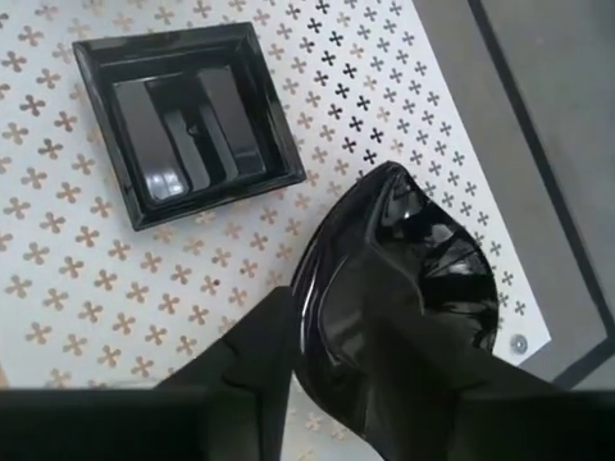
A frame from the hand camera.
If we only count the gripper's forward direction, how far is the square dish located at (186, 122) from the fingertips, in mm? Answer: 56 millimetres ahead.
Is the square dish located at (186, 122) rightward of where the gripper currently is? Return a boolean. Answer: False
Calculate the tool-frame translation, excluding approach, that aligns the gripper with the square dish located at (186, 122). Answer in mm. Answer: Move 48 millimetres to the left and 41 millimetres up.
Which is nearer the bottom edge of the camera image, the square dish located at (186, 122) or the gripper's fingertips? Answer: The gripper's fingertips are closer to the bottom edge than the square dish located at (186, 122).
